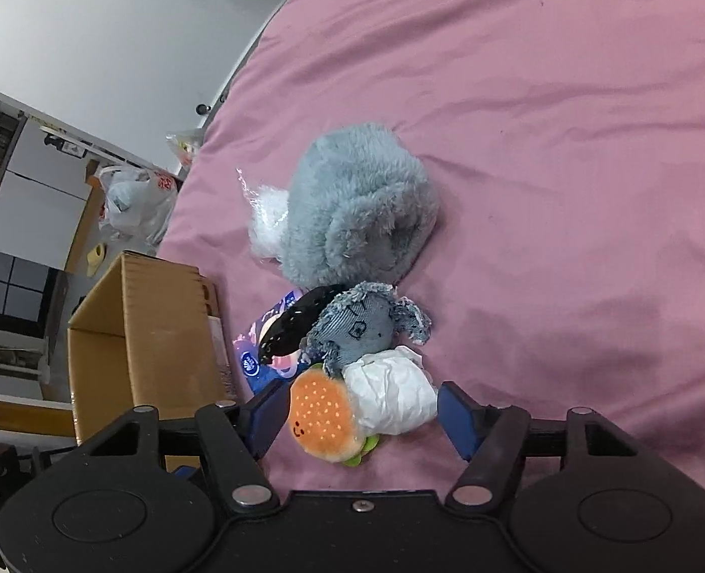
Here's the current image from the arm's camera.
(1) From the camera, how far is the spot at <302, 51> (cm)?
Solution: 32.3
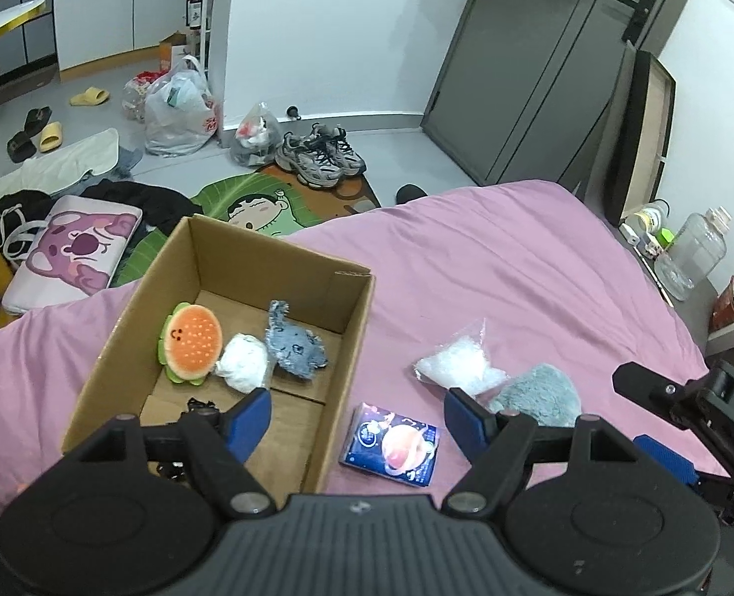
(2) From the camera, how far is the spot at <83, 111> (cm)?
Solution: 113.3
